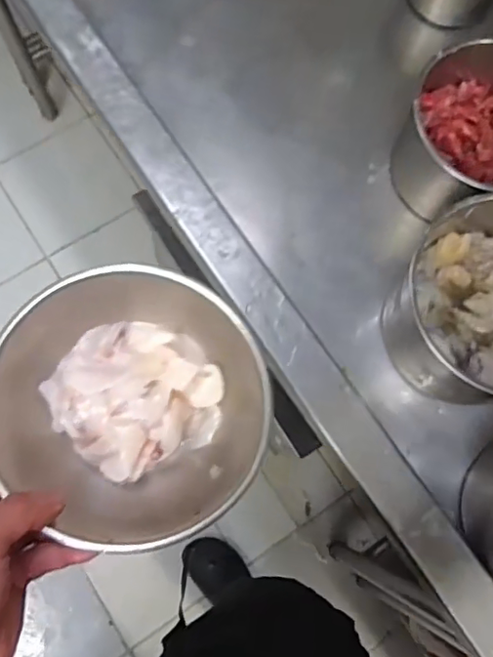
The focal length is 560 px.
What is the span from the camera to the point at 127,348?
0.389m

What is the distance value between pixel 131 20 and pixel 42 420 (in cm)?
49.4

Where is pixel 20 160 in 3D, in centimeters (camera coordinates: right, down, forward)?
(-61.7, -45.5, 152.6)

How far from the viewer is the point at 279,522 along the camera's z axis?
1297 millimetres

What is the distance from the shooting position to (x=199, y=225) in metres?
0.567

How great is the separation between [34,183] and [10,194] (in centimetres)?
7.8

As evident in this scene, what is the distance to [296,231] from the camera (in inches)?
23.36

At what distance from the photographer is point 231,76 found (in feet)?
2.091

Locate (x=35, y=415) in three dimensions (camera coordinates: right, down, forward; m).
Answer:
(-0.142, 0.059, 0.371)

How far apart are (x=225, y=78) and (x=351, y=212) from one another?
0.689 ft

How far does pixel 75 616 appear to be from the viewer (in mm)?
1241

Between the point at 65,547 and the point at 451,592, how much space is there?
1.123 ft

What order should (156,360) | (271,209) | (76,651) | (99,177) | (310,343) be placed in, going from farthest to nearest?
(99,177), (76,651), (271,209), (310,343), (156,360)

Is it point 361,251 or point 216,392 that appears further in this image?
point 361,251

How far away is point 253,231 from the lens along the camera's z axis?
1.941 ft

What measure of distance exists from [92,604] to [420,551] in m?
1.007

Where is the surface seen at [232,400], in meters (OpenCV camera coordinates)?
(-0.010, 0.050, 0.387)

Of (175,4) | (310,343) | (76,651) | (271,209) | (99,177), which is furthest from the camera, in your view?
(99,177)

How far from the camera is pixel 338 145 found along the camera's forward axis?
0.625 m

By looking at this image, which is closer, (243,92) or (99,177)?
(243,92)

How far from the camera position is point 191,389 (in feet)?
1.238

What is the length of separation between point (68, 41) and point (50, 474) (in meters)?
0.468
